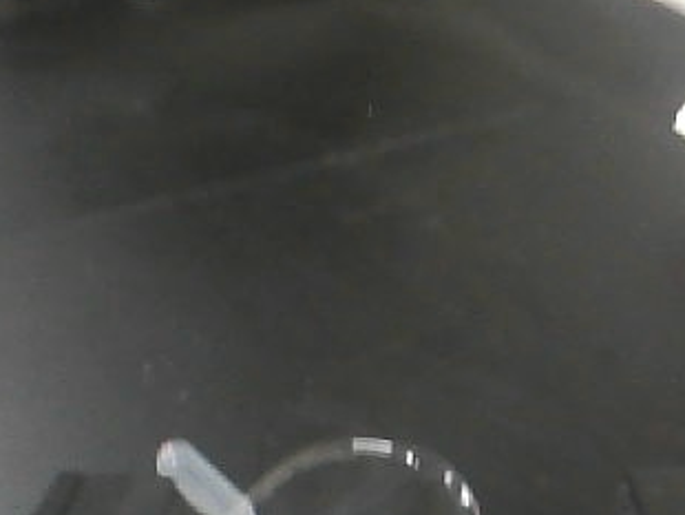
(1) How far away from the viewer does the spot at pixel (582, 56) sit?
Solution: The spot at pixel (582, 56) sits about 94.8 cm away.
(2) How far away from the viewer does the spot at pixel (467, 14) sit?
Solution: The spot at pixel (467, 14) sits about 102.0 cm away.
(3) How far away from the viewer does the spot at pixel (323, 250) sit?
Solution: The spot at pixel (323, 250) sits about 68.5 cm away.
(4) How far away from the viewer does the spot at pixel (140, 91) sit?
Solution: The spot at pixel (140, 91) sits about 87.2 cm away.
(5) How far away from the viewer does the spot at pixel (208, 379) sit?
Solution: The spot at pixel (208, 379) sits about 57.9 cm away.
